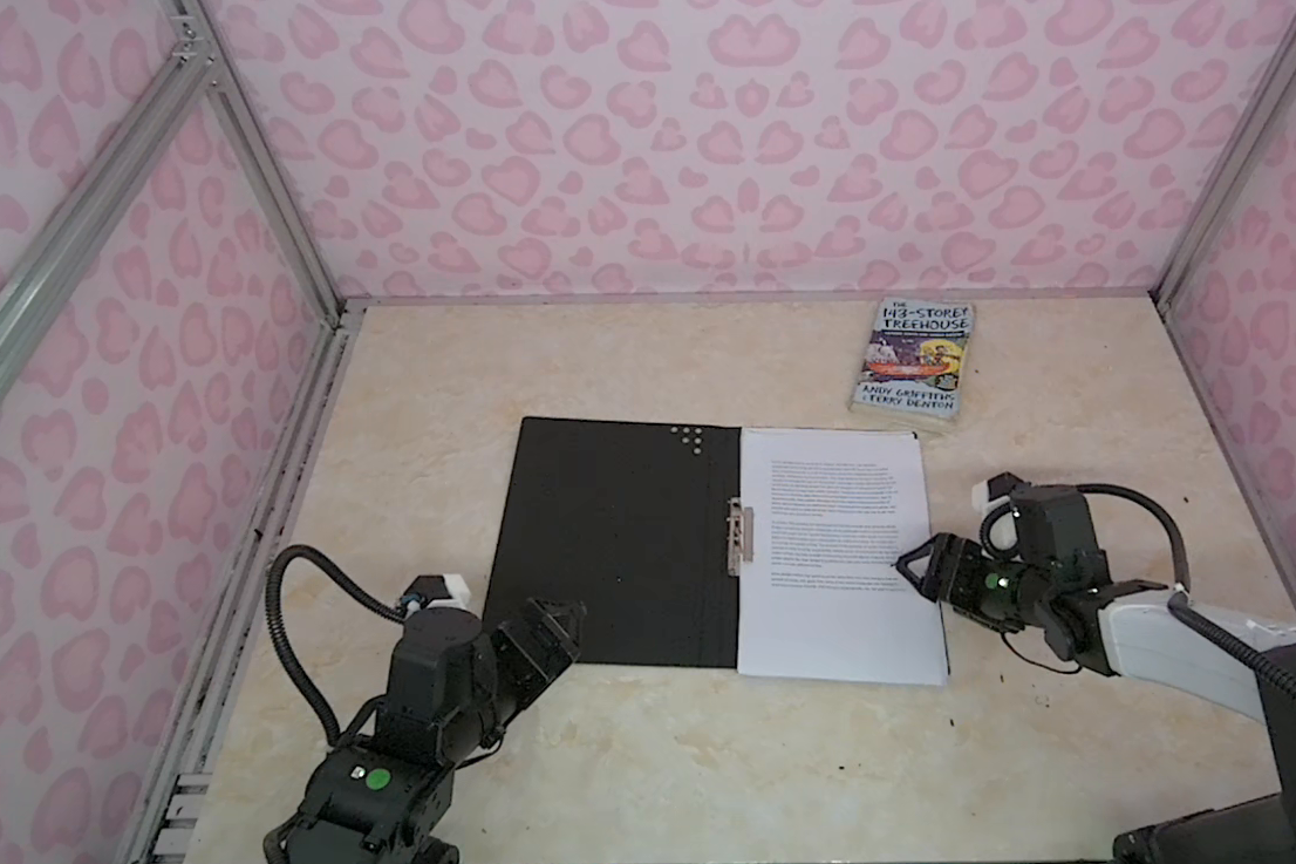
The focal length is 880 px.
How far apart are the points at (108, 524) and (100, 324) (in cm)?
19.1
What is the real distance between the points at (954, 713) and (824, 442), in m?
0.341
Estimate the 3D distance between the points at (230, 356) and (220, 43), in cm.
35.2
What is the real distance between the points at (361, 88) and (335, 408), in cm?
40.1
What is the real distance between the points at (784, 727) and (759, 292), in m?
0.615
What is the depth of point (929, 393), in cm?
109.3
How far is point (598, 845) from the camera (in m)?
0.799
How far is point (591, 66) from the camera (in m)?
1.002
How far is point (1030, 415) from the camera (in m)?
1.113
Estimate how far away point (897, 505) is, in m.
1.014
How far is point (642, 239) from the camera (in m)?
1.195
